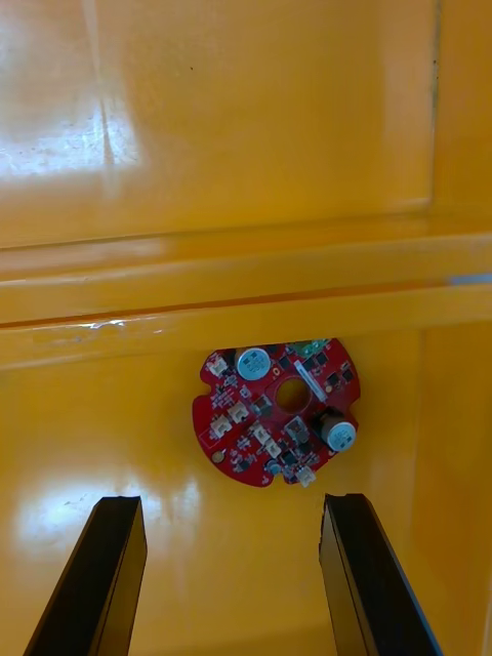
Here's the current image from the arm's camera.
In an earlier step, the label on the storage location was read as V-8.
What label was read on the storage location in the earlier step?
The label was read as V-8.
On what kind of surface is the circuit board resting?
A glossy yellow-orange surface.
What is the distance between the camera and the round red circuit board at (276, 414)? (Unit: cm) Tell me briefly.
Around 21.0 centimetres.
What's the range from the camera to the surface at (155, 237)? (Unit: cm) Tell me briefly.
Roughly 18.8 centimetres from the viewpoint.
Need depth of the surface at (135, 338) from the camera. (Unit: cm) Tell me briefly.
It's 13.6 centimetres away.
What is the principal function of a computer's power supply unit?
It converts mains alternating current into the low-voltage direct current required by the computer's components.
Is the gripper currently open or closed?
It is open.
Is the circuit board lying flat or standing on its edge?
The circuit board is lying flat.
